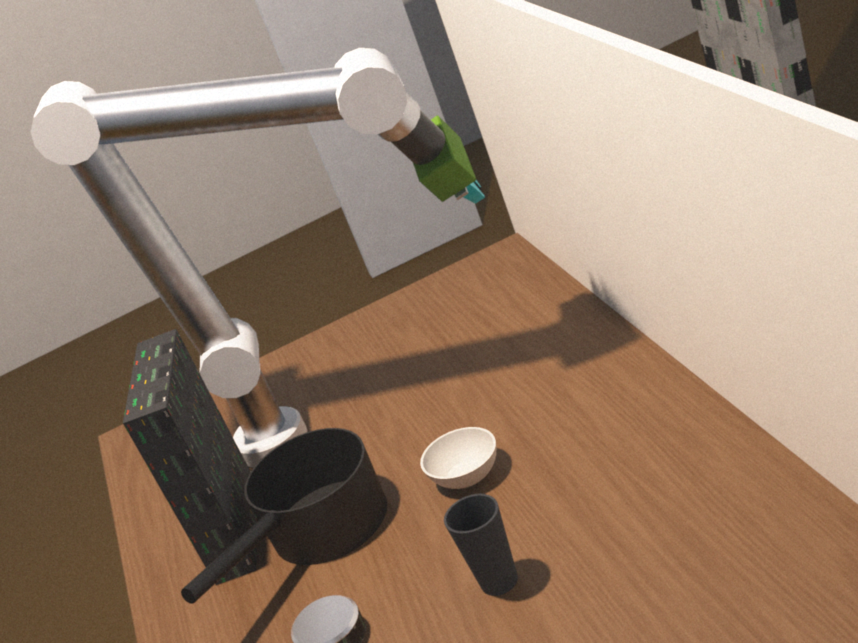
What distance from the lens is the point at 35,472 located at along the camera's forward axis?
3391 millimetres

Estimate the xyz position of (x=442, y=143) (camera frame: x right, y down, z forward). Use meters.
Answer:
(0.018, -0.236, 1.605)

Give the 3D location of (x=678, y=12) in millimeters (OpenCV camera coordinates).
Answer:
(929, -1150, 4505)

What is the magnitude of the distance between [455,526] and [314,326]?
220.3 centimetres

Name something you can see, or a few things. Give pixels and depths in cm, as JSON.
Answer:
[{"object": "cup", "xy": [482, 542], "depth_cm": 136.5}, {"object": "bowl", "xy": [460, 457], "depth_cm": 165.5}]

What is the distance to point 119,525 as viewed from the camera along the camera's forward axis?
181.5 cm

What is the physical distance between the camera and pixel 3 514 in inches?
128.23

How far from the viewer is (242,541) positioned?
1491 millimetres

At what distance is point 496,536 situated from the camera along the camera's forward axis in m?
1.37

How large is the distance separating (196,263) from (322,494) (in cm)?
257.2

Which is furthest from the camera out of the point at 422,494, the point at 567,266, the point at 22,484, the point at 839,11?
the point at 839,11

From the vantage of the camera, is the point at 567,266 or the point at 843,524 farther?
the point at 567,266

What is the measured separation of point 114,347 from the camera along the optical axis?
3918mm

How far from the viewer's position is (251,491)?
1620 millimetres

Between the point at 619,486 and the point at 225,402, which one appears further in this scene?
the point at 225,402

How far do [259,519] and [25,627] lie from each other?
1.51m

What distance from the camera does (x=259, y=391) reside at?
1784 millimetres

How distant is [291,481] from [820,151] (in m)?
0.90
